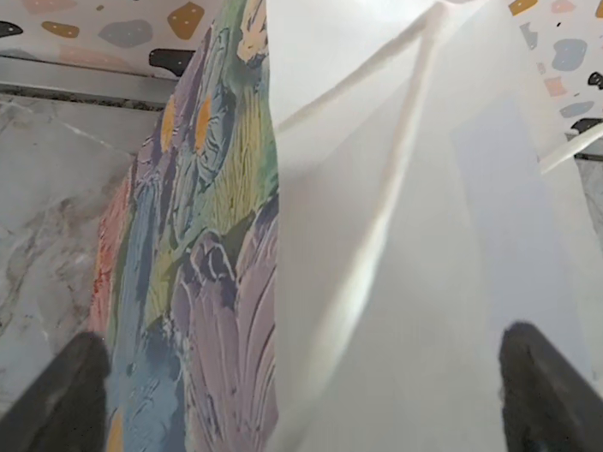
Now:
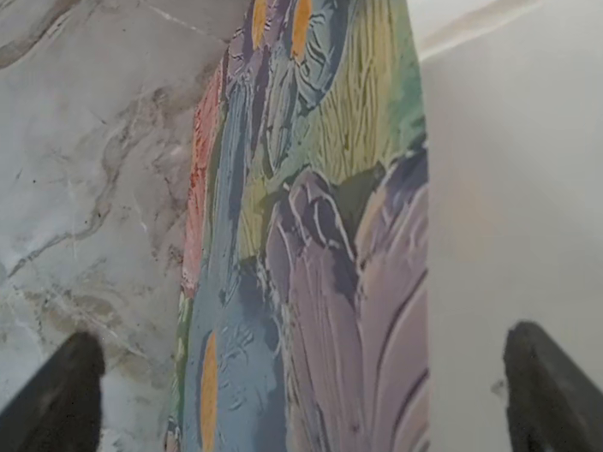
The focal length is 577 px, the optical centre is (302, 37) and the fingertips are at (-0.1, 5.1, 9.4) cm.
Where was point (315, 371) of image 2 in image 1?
[208, 370]
